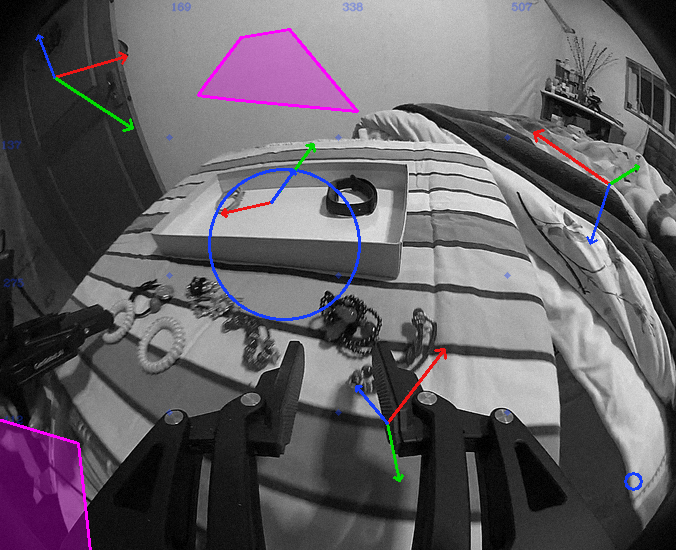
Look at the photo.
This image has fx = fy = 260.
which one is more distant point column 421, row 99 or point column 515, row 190 point column 421, row 99
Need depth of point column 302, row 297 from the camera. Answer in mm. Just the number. 199
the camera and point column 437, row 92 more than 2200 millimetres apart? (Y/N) N.
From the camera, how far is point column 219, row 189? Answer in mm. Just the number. 354
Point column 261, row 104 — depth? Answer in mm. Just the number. 1043
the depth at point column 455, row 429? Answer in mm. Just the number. 60
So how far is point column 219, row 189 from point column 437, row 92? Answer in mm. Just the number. 1508
